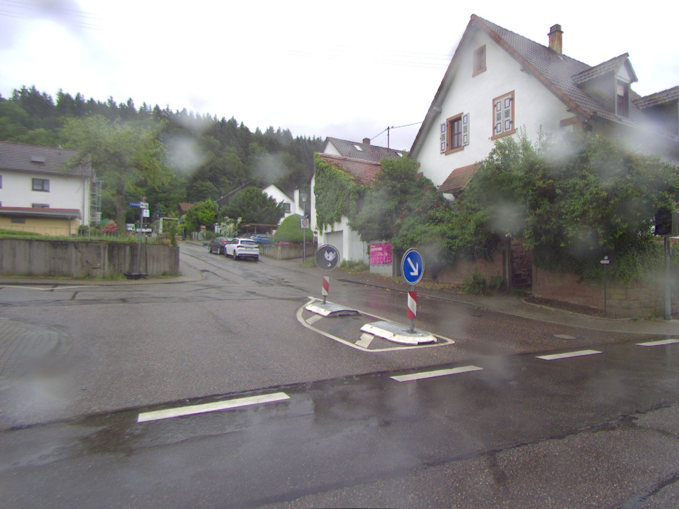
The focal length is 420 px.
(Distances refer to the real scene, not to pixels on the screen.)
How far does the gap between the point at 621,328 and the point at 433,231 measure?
7476mm

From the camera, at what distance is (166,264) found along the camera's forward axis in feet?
62.3

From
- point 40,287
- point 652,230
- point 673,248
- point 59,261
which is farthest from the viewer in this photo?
point 59,261

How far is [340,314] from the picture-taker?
1016cm

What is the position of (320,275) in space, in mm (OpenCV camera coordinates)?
(-491, 540, 10898)

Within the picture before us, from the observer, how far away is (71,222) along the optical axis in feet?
125

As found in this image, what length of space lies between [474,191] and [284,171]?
1595 cm

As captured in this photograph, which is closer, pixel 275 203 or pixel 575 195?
pixel 575 195

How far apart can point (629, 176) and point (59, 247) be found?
17961 millimetres

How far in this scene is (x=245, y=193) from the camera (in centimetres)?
5126

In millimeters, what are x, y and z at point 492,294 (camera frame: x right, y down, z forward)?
(5233, 1299, 14074)

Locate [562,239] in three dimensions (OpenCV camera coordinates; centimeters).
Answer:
(691, -45, 1263)

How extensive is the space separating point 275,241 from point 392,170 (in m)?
14.5

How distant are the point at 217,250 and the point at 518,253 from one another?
25.5m

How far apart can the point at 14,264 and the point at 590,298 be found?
61.0ft

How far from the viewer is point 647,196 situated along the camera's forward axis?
10.2 meters

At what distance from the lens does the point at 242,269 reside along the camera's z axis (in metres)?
30.3

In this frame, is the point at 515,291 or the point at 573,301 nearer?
the point at 573,301

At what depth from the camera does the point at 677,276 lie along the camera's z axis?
13.0 meters

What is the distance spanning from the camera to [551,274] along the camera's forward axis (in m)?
13.2

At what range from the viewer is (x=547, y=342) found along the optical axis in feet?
43.4

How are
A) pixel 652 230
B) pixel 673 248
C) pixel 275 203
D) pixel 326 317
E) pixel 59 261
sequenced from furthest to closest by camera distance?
1. pixel 275 203
2. pixel 59 261
3. pixel 673 248
4. pixel 652 230
5. pixel 326 317

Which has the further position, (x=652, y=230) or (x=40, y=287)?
(x=40, y=287)
